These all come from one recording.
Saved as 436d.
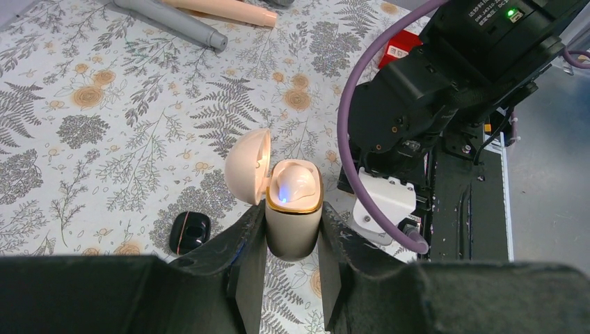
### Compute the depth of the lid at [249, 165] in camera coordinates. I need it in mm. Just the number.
113

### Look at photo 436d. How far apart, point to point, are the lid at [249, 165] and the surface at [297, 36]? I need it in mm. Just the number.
527

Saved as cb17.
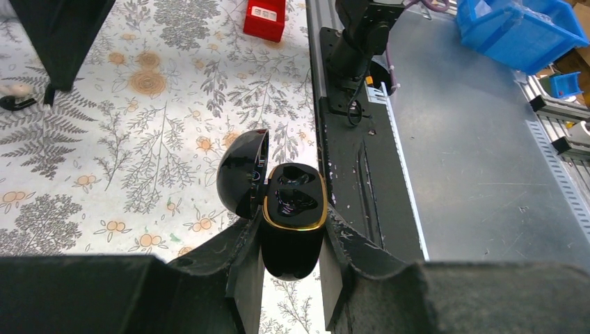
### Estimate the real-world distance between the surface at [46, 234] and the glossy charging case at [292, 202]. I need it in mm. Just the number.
295

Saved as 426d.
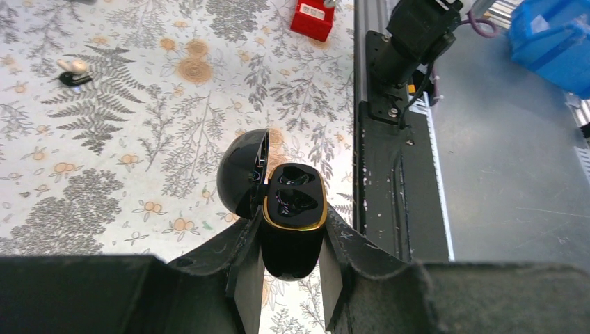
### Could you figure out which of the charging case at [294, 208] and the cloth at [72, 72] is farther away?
cloth

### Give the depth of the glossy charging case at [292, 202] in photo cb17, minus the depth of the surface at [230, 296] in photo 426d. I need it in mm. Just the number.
42

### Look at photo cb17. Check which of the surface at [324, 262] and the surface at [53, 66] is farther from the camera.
surface at [53, 66]

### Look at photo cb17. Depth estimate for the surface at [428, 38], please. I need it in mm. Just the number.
664

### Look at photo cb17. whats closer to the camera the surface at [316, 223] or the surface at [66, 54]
surface at [316, 223]

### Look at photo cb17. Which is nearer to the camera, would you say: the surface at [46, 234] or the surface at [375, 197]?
surface at [46, 234]

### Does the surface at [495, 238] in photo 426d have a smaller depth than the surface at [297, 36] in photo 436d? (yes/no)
yes

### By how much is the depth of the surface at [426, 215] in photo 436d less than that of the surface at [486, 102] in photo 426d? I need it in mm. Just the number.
124

